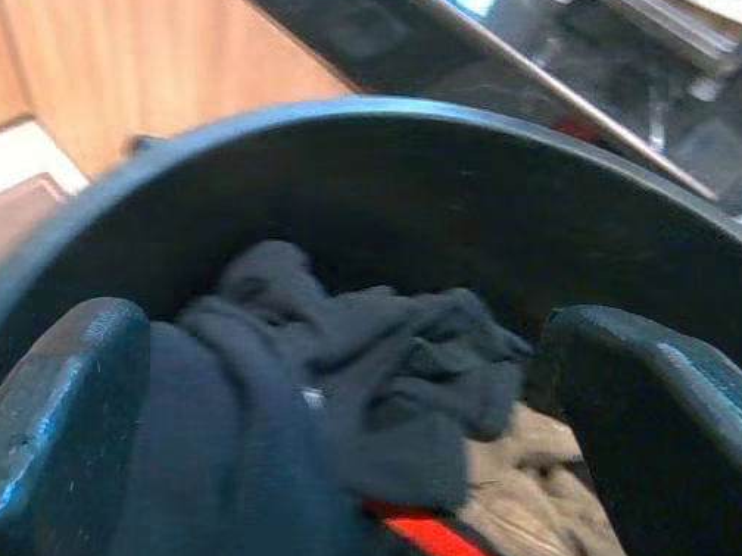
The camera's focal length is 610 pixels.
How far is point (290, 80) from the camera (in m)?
0.589
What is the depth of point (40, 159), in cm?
126.2
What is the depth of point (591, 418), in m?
0.089
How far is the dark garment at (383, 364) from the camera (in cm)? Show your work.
Actual span ≈ 12.9 cm
Endpoints: (260, 245), (463, 441)
Apparent span = √((463 − 260)² + (441 − 245)²) = 282 px
Depth = focal length × actual span ÷ apparent span = 610 × 12.9 ÷ 282 = 27.9 cm
